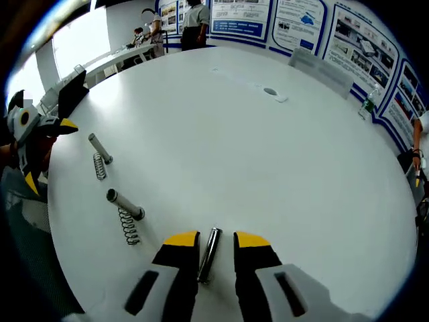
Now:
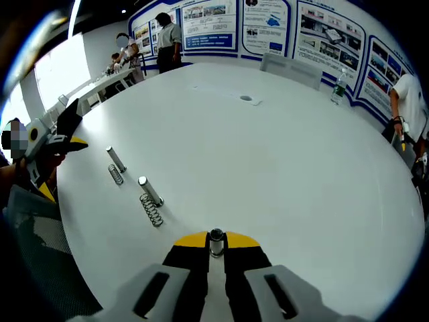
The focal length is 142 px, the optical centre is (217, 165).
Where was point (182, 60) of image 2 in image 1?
[207, 42]
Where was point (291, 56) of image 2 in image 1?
[321, 57]
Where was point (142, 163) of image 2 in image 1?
[130, 156]
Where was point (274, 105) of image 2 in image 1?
[301, 107]
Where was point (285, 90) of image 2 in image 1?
[313, 92]
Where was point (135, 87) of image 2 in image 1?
[151, 63]
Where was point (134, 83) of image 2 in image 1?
[153, 58]
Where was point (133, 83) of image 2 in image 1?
[152, 58]
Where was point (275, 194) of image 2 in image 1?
[284, 231]
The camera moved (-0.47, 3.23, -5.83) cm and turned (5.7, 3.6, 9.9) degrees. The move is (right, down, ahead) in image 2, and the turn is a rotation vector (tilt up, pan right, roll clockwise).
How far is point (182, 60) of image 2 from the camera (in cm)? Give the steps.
In image 1: (207, 42)
Lens distortion: too large to triangulate
Depth by eye ≈ 223.3 cm
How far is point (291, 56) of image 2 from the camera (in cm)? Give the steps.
In image 1: (321, 57)
Lens distortion: too large to triangulate
Depth by eye ≈ 123.9 cm
